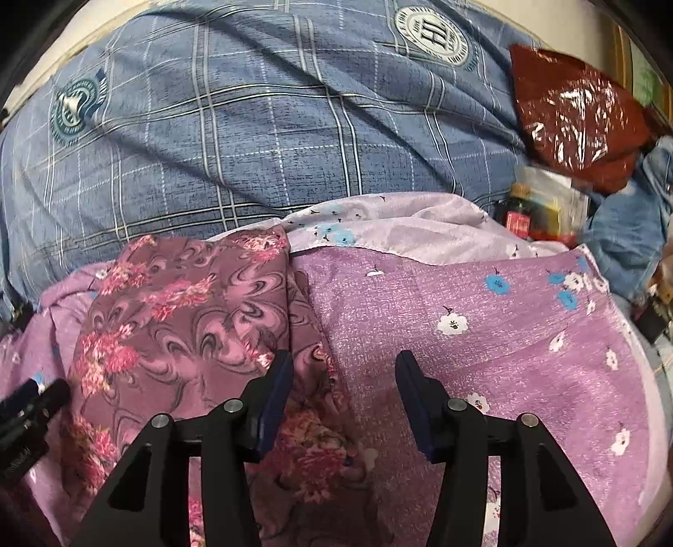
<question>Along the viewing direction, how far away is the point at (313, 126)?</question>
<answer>0.246 m</answer>
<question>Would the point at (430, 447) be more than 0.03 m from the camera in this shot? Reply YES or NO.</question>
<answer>YES</answer>
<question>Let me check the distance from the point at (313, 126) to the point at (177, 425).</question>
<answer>0.290 m</answer>
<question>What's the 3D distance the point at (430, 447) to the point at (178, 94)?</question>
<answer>0.375 m</answer>
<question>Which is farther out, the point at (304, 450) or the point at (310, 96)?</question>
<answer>the point at (310, 96)</answer>
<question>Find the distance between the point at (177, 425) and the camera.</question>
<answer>0.066 m</answer>
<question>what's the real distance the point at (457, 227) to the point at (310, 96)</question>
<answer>0.218 m</answer>
